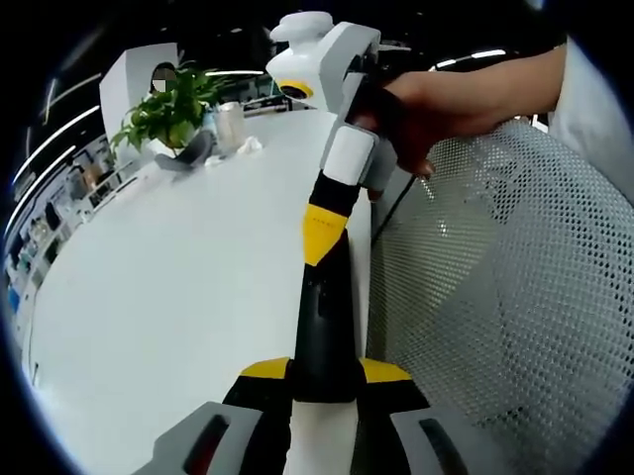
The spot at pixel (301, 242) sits 20.3 cm from the camera.
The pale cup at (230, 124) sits 40.9 cm from the camera.
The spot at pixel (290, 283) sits 16.9 cm from the camera.
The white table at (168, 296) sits 15.9 cm from the camera.
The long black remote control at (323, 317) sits 12.6 cm from the camera.
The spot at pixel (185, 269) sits 18.3 cm from the camera.
